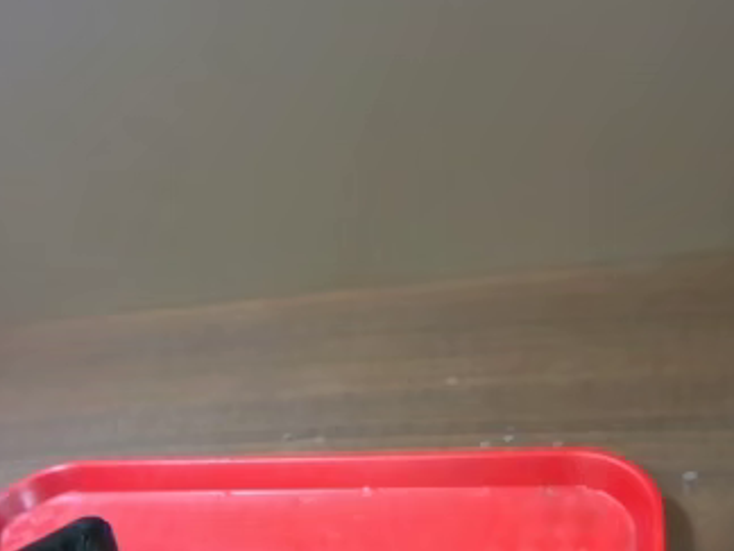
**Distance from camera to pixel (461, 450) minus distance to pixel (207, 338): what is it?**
-0.253 m

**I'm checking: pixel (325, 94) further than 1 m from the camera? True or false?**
false

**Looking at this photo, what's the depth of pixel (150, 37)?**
0.646 m

